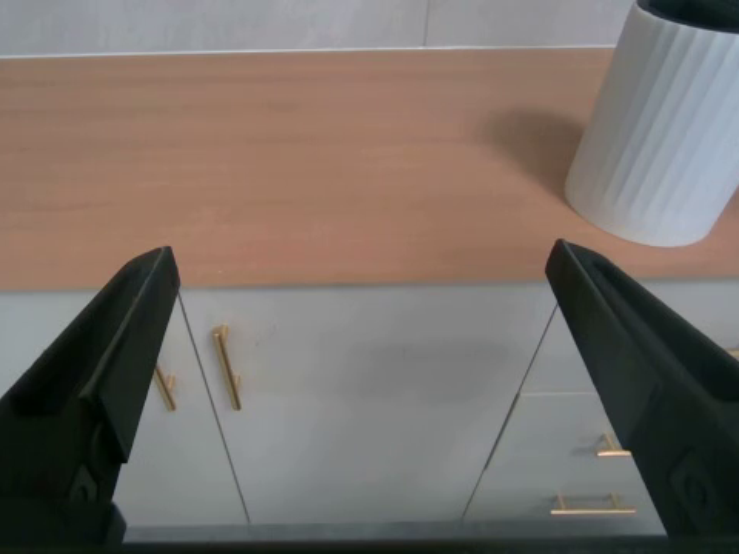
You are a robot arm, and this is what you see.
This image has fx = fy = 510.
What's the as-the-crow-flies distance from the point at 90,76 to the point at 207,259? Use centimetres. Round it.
~57 cm
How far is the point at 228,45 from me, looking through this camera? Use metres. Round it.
~0.90 m
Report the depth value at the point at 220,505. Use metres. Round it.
~0.93 m
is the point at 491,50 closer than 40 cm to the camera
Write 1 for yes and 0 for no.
0
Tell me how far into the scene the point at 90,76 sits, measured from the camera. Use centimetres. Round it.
~82 cm
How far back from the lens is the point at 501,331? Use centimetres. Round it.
~58 cm
